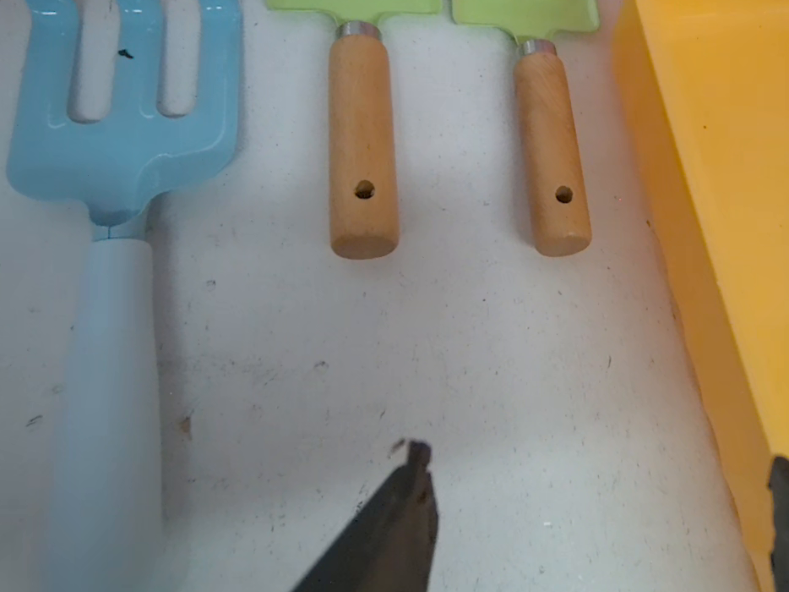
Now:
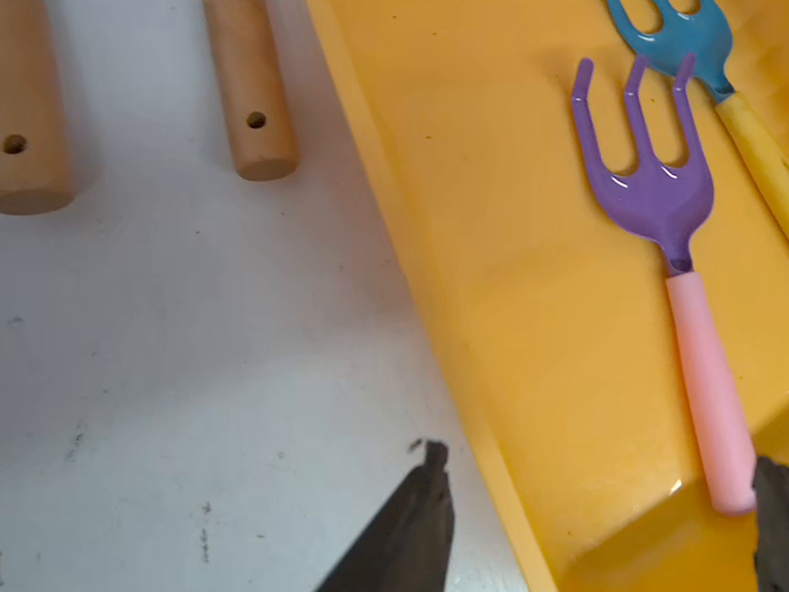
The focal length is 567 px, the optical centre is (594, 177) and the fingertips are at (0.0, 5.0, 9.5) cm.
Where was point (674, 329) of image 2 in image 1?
out of view
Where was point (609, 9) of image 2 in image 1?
out of view
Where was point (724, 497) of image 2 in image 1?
out of view
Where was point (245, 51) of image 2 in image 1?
[556, 125]
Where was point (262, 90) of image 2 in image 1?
[569, 165]
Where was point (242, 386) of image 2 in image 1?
[510, 477]
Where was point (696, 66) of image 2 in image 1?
out of view
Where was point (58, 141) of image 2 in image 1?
[393, 192]
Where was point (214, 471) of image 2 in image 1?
[478, 573]
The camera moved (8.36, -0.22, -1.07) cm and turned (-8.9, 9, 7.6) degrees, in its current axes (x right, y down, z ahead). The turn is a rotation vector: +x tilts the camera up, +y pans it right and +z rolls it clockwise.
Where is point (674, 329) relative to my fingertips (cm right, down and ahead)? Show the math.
In image 1: out of view, so can't triangulate
Depth by eye ≈ 28.5 cm
Right of the camera ≈ 4.0 cm
Down from the camera ≈ 7.1 cm
From the fingertips = (right, down, depth) − fingertips = (4.0, 7.1, 28.5) − (0.0, 5.0, 9.5) = (4.0, 2.1, 19.0) cm
If I closed now, would that point be between the fingertips? no
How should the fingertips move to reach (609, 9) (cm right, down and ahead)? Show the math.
In image 1: out of view, so can't triangulate
Depth by eye ≈ 32.1 cm
Right of the camera ≈ 0.8 cm
Down from the camera ≈ -8.9 cm
From the fingertips = (right, down, depth) − fingertips = (0.8, -8.9, 32.1) − (0.0, 5.0, 9.5) = (0.8, -13.9, 22.6) cm
If I closed now, would that point be between the fingertips? no
